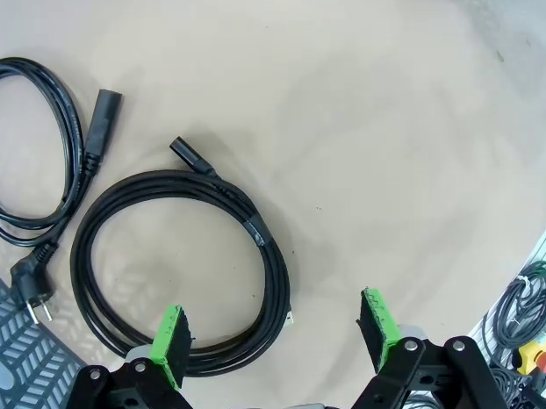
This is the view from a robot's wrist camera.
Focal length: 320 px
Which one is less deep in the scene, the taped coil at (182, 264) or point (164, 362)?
Point (164, 362)
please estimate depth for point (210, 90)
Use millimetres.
211 millimeters
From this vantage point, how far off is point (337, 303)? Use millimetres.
250 millimeters
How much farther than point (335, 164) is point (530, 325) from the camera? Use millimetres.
243 millimeters
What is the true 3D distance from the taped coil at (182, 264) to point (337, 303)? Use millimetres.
129 millimeters
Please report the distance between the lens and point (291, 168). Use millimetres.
226 millimeters
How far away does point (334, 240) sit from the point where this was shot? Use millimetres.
239 millimeters
